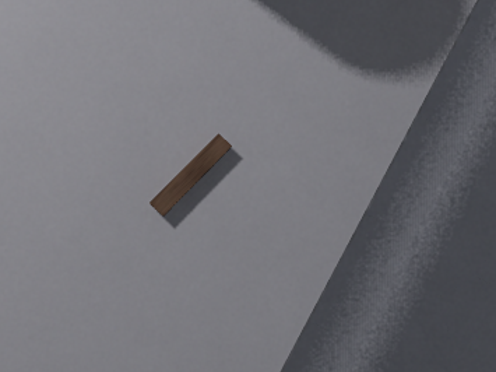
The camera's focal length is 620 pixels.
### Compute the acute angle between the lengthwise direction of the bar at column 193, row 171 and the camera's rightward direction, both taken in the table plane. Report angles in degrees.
47°

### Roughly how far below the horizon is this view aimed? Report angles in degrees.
78°

